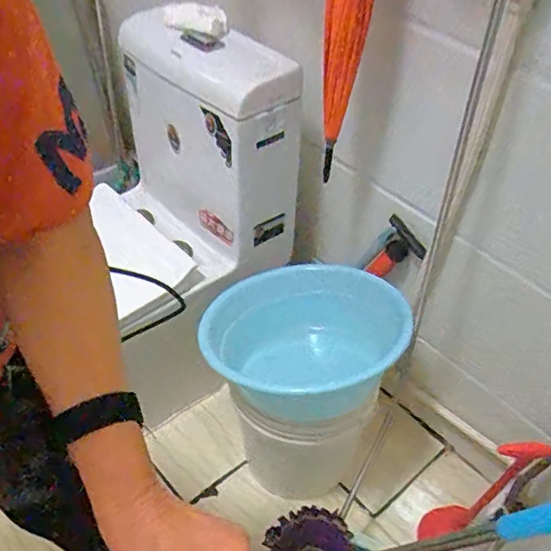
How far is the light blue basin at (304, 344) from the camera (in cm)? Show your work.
Endpoints: (197, 335), (412, 335)
True size ≈ 40.9 cm
Size in the image = 412 − 197 = 215 px
Focal length ≈ 530 px
Depth = focal length × true size / size in the image = 530 × 40.9 / 215 = 100.8 cm
